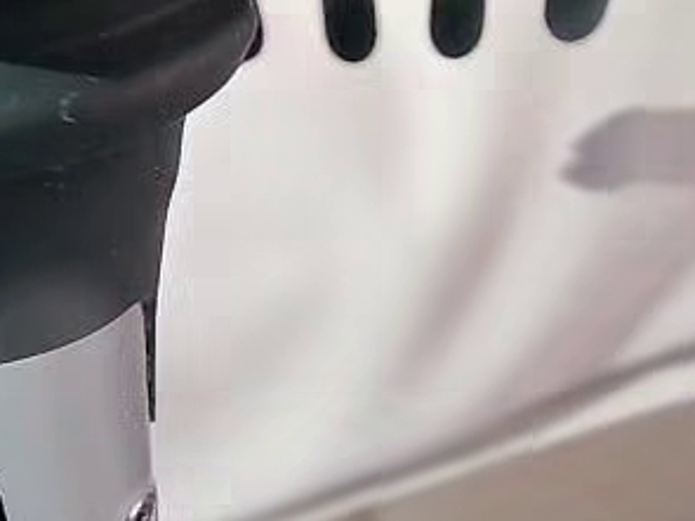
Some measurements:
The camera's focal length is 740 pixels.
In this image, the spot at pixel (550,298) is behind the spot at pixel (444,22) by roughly ten centimetres.
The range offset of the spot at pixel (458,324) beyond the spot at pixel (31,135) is twenty centimetres.
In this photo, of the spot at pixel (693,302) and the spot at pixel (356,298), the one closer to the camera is the spot at pixel (356,298).
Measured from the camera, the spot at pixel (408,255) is twenty-four centimetres away.
